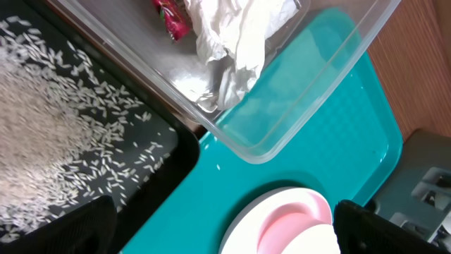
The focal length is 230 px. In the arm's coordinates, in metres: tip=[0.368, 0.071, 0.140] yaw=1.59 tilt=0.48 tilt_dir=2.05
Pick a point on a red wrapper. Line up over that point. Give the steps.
Red wrapper: at (177, 27)
Where the gripper would land: (162, 127)
Gap right in the image: about 0.012 m
Gap up in the image: about 0.088 m
Image right, in the arm's axes = (cos(yaw), sin(yaw)) = (cos(1.59), sin(1.59)) = (-0.019, 1.000)
Image up, in the arm's axes = (-sin(yaw), cos(yaw)) = (-1.000, -0.019)
Move = gap right * image right + gap up * image up = 0.012 * (-0.019, 1.000) + 0.088 * (-1.000, -0.019) = (-0.088, 0.010) m
Goal = tip + move = (0.368, 0.071) + (-0.088, 0.010) = (0.280, 0.081) m
Length of the move = sqrt((-0.088)^2 + 0.010^2) = 0.089 m
Already lined up (within 0.02 m)? 0.089 >= 0.02, so no
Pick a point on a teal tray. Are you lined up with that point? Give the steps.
Teal tray: at (337, 159)
Where the gripper would land: (162, 127)
Gap right in the image: about 0.253 m
Gap up in the image: about -0.075 m
Image right, in the arm's axes = (cos(yaw), sin(yaw)) = (cos(1.59), sin(1.59)) = (-0.019, 1.000)
Image up, in the arm's axes = (-sin(yaw), cos(yaw)) = (-1.000, -0.019)
Move = gap right * image right + gap up * image up = 0.253 * (-0.019, 1.000) + (-0.075) * (-1.000, -0.019) = (0.070, 0.254) m
Goal = tip + move = (0.368, 0.071) + (0.070, 0.254) = (0.438, 0.325) m
Length of the move = sqrt(0.070^2 + 0.254^2) = 0.263 m
Lined up (within 0.02 m)? 0.263 >= 0.02, so no
